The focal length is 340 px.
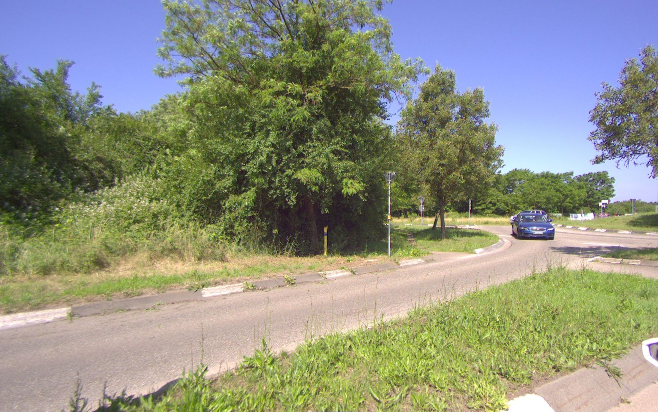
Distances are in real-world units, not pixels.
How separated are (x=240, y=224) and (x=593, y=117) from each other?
1231cm

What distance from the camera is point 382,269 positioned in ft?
30.1

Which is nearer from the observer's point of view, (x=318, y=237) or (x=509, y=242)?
(x=318, y=237)

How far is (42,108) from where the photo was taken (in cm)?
1452

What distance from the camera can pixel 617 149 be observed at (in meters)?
10.4

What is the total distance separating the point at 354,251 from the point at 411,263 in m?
2.57

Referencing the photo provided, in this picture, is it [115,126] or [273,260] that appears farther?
[115,126]

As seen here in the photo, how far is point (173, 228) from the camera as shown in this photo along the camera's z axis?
10.2 metres

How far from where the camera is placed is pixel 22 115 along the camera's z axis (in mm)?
13190

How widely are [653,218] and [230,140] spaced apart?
28.1 m

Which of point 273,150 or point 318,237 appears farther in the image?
point 318,237

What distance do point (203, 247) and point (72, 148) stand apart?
29.0ft

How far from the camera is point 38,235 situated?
8.12 metres

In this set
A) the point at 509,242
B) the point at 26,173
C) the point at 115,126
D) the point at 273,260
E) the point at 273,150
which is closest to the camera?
the point at 273,260

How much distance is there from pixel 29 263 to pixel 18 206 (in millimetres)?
5285

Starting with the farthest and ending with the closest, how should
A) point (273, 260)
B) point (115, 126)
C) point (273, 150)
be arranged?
point (115, 126)
point (273, 150)
point (273, 260)

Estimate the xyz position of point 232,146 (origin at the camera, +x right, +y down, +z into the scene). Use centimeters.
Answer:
(-300, -181, 1021)

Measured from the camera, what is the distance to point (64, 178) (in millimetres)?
13819

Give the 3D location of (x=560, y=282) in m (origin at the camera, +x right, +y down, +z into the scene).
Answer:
(3.87, 1.20, 5.69)

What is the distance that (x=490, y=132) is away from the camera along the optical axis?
1609cm

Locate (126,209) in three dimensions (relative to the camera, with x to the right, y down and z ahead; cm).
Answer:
(-667, 5, 1099)

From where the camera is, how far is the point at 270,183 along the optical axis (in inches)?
405

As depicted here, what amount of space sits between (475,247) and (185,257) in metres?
11.1
